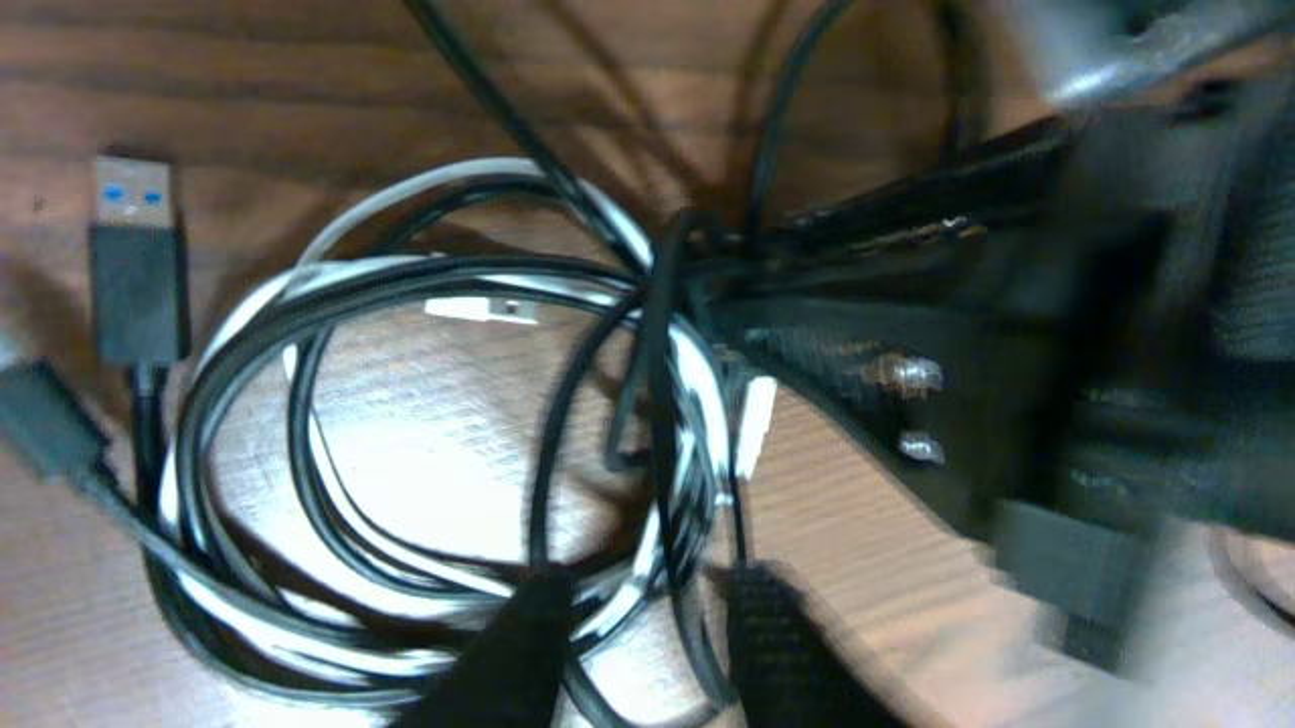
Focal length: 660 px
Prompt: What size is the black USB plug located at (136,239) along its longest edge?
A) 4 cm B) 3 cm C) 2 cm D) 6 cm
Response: A

